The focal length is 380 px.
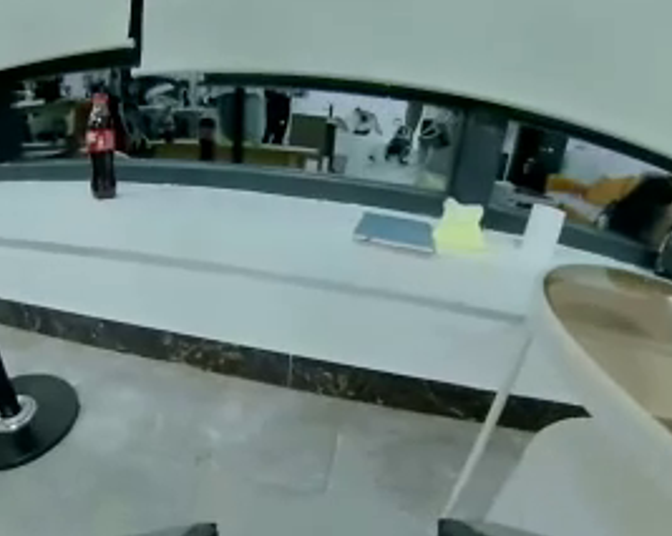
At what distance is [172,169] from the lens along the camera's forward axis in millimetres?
1054

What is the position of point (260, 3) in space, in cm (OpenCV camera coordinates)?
(-16.2, -59.4, 78.7)

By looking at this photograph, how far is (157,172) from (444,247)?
32.79 inches

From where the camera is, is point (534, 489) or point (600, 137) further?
point (600, 137)

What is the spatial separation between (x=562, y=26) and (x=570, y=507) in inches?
35.25

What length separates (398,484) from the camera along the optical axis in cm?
63.8

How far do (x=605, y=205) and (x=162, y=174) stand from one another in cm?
138.6

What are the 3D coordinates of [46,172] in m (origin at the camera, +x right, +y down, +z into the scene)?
(-0.985, -0.368, 1.143)

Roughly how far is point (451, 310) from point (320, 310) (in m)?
0.268

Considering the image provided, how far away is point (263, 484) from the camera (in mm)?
607

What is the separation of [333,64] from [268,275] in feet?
1.572

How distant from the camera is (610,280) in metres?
0.521

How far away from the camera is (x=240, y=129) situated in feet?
5.695

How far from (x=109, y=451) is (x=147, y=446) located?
0.077 metres

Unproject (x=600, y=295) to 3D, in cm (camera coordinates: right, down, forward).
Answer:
(37.4, 2.7, 48.1)

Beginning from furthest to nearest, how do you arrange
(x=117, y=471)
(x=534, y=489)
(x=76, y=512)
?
(x=117, y=471), (x=76, y=512), (x=534, y=489)

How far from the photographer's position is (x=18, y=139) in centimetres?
127.1

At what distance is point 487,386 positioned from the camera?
2.573 feet

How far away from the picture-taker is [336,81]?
0.864 meters

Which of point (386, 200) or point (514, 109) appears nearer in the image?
point (514, 109)

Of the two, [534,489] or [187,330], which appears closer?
[534,489]

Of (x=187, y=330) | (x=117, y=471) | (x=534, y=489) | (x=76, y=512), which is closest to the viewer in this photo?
(x=534, y=489)

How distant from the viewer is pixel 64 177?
3.720ft
